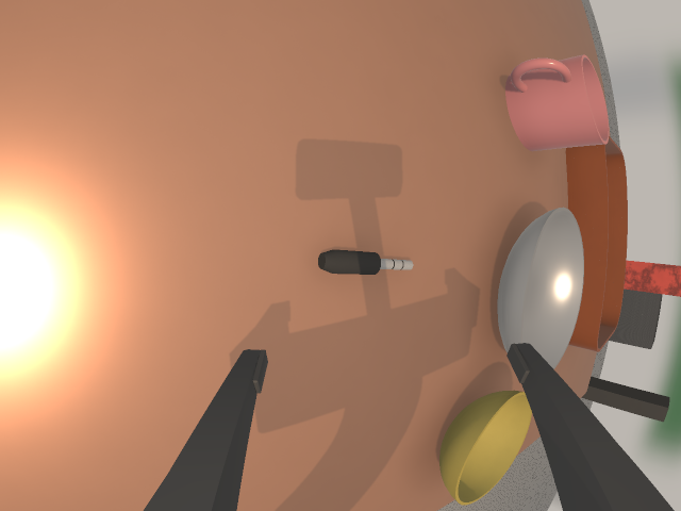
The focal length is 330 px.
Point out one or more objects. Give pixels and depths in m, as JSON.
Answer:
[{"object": "plug", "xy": [359, 262], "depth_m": 0.178}, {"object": "bin", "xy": [595, 237], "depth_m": 0.340}, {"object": "mug", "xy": [557, 103], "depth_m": 0.229}, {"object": "bowl", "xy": [488, 447], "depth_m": 0.279}]

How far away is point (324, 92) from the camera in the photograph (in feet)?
0.565

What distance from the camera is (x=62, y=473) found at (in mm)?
104

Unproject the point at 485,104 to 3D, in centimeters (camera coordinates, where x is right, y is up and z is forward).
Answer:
(13.2, 13.7, 25.4)

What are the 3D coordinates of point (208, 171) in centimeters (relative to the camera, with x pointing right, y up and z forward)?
(-6.4, 4.0, 14.4)

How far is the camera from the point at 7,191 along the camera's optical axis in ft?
0.300

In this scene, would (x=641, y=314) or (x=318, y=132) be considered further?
(x=641, y=314)

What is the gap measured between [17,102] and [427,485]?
1.383 ft

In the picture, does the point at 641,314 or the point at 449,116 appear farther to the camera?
the point at 641,314

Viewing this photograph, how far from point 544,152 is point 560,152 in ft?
0.200

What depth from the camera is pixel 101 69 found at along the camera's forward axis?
4.29 inches

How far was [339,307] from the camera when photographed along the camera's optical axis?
7.45 inches

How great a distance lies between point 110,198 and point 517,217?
328 millimetres

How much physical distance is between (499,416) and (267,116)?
33.8 cm

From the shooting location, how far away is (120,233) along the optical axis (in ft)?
0.410

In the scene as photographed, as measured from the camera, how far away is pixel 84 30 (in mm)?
99

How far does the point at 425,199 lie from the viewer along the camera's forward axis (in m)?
0.219

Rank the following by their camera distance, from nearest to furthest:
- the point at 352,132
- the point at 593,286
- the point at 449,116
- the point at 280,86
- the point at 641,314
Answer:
the point at 280,86
the point at 352,132
the point at 449,116
the point at 593,286
the point at 641,314
